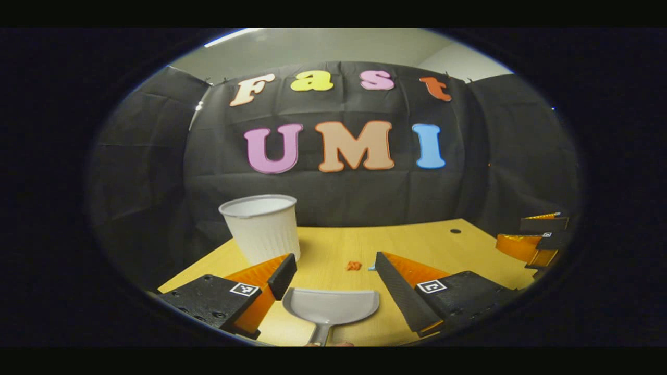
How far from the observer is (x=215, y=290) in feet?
0.191

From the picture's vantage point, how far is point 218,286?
63mm

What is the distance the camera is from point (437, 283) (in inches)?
2.61
